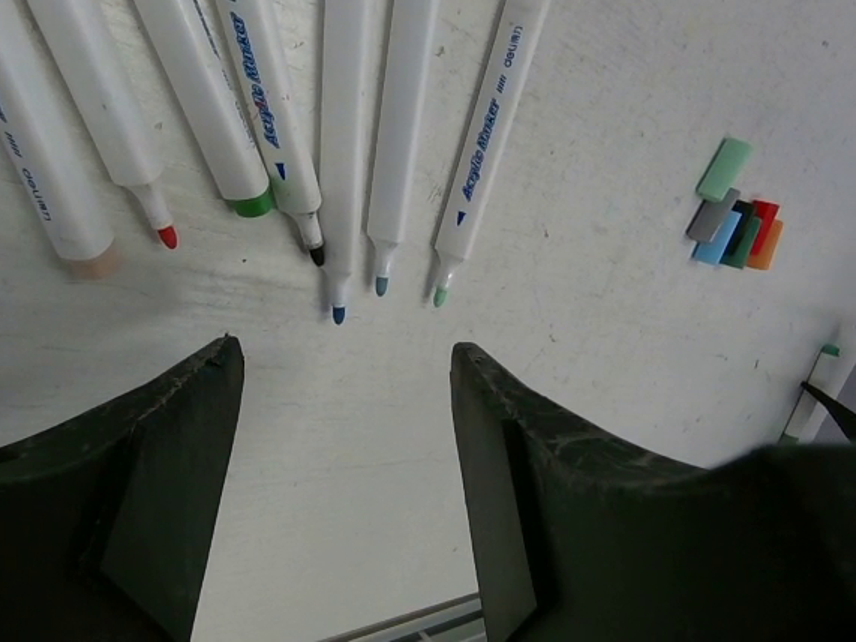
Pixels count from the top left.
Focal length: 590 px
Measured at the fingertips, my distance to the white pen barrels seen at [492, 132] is 3.6 inches.
